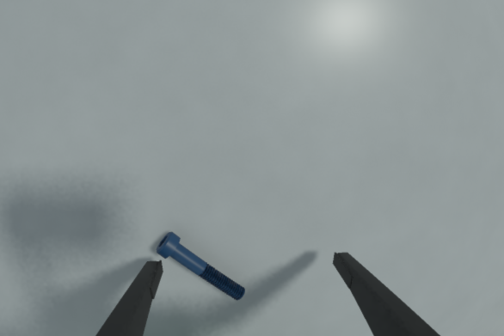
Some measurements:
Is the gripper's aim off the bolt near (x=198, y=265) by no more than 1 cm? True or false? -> false
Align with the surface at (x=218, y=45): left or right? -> left
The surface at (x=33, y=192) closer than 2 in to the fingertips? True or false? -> false
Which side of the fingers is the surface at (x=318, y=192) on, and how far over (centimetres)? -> right 3
